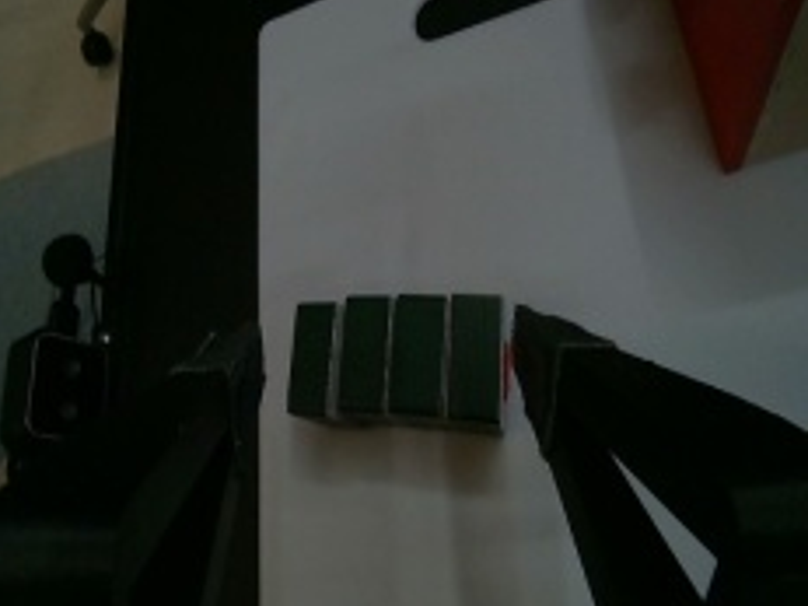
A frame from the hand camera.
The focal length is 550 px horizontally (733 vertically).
farther of the dark green sushi roll and the white cutting board:
white cutting board
the dark green sushi roll grip opening (mm):
19
